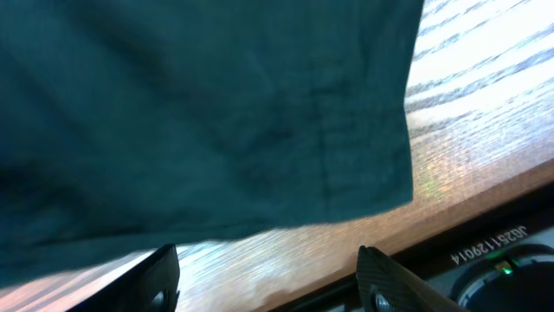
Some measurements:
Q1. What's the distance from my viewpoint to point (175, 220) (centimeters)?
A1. 16.6

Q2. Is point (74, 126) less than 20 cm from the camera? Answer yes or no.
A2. Yes.

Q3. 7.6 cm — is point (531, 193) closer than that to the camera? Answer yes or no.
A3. No.

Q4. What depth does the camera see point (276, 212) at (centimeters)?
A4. 16.8

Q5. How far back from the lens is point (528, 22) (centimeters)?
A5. 12.7

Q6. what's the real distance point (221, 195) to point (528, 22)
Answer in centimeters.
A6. 17.1

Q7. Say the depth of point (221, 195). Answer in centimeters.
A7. 16.0

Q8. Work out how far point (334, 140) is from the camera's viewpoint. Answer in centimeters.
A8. 14.9

